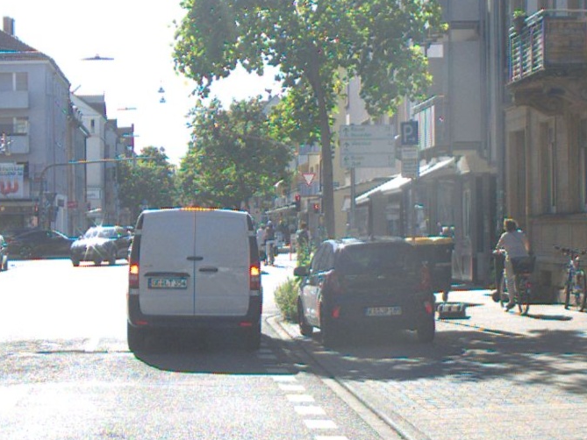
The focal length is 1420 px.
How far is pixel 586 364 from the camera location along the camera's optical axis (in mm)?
16422

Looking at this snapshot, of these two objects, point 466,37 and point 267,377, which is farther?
point 466,37

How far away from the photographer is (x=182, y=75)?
2893cm

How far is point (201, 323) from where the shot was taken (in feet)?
61.2

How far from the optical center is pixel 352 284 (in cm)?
2008

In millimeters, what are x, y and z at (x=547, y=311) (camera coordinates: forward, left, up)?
(25293, -4473, -1549)

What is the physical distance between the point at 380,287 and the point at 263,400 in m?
6.69

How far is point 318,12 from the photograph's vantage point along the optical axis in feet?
84.3

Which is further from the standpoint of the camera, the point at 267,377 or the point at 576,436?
the point at 267,377

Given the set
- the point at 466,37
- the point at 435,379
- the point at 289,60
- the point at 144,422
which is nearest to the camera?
the point at 144,422

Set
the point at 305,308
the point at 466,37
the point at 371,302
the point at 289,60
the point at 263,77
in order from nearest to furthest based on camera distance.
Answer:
1. the point at 371,302
2. the point at 305,308
3. the point at 289,60
4. the point at 263,77
5. the point at 466,37

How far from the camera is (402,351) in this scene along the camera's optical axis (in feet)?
62.6

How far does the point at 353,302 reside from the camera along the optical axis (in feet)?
65.1

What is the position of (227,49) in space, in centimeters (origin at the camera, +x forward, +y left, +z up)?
(2908, 136, 334)

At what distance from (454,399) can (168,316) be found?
19.7 feet

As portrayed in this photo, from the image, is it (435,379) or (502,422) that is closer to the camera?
(502,422)

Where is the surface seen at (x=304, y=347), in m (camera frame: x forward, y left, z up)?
(20.69, -0.16, -1.77)

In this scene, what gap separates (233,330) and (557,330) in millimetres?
5224

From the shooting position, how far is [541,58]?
2579cm

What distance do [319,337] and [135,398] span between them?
8442mm

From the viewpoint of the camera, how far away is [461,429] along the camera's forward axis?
11.4 meters

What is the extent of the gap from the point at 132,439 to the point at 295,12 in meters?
15.4

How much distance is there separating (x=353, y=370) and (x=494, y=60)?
18468 mm
